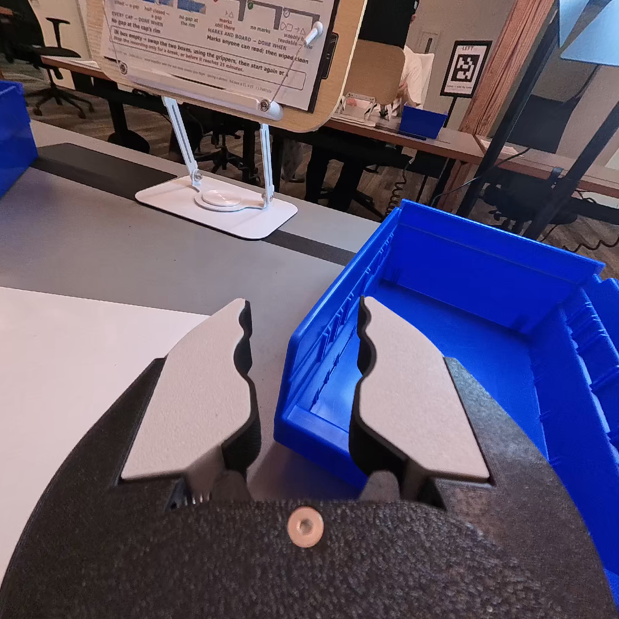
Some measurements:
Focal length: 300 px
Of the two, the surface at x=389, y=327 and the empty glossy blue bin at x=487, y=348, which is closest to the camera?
The surface at x=389, y=327

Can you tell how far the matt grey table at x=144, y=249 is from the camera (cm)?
36.3cm

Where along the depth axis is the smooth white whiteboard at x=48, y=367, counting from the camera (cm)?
22.0cm

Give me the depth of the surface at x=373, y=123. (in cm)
153.8cm

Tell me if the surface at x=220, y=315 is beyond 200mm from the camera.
Nope

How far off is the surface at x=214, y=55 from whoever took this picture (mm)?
353mm

